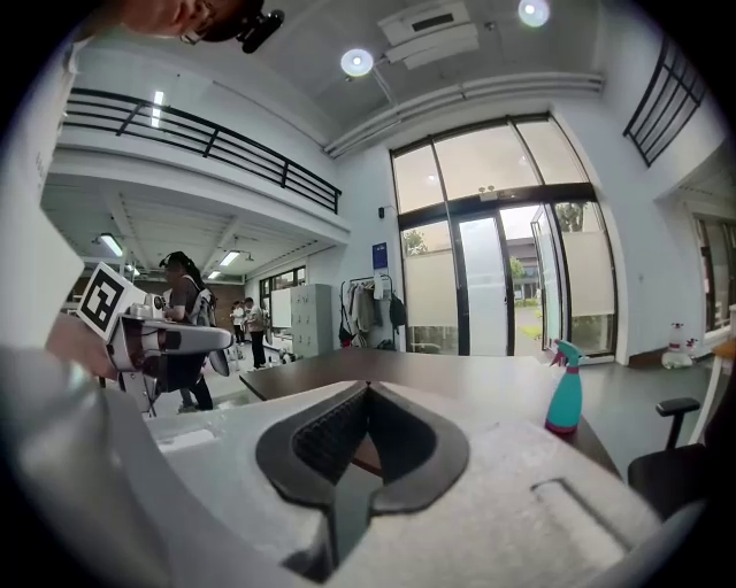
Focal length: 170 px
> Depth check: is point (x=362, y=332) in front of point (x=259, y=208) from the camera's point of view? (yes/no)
no
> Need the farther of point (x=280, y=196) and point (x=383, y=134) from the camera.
point (x=383, y=134)
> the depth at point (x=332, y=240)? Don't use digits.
three hundred eight centimetres
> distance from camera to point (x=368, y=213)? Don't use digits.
three hundred eight centimetres
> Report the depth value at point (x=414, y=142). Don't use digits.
two hundred eighty-five centimetres
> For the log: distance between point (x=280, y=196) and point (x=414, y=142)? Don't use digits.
two hundred ninety-one centimetres
